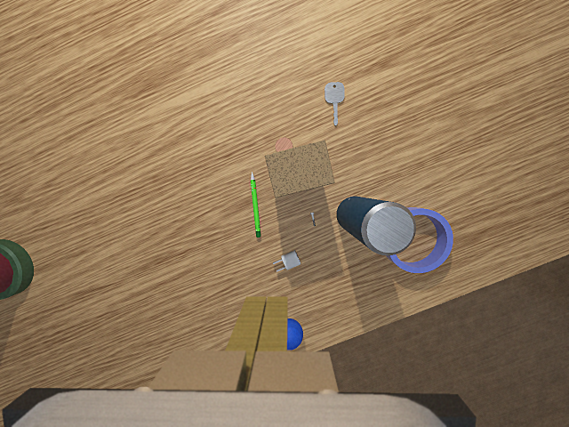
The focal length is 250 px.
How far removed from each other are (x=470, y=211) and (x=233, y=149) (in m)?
0.362

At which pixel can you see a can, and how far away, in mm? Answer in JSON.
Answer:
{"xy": [378, 223], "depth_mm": 237}

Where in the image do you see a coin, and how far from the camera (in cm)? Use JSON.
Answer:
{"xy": [283, 144], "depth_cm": 35.9}

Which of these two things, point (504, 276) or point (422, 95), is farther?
point (504, 276)

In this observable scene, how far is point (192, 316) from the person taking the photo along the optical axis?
0.393 m

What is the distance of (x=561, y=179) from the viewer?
1.186 ft

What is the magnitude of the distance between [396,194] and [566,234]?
0.262 m

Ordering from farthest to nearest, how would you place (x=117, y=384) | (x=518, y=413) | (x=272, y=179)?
(x=518, y=413) > (x=117, y=384) > (x=272, y=179)

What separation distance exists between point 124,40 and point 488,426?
6.912ft

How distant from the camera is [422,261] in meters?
0.373

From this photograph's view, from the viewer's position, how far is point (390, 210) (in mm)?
236

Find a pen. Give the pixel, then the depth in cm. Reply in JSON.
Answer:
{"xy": [255, 206], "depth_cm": 36.4}

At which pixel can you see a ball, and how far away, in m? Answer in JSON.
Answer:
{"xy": [293, 334], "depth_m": 0.352}

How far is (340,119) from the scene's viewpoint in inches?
14.02

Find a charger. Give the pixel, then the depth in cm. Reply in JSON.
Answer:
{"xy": [289, 261], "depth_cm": 36.4}

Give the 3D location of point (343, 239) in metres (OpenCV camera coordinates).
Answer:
(0.089, 0.040, 0.376)

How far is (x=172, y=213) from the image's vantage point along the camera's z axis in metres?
0.374

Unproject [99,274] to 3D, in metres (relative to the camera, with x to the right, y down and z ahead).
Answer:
(-0.289, 0.095, 0.387)

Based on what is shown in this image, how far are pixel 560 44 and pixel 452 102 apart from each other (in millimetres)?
161

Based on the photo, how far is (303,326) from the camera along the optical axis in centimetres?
39.2

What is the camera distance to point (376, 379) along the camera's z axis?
1.282 metres

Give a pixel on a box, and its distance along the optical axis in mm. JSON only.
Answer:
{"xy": [300, 168], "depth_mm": 271}
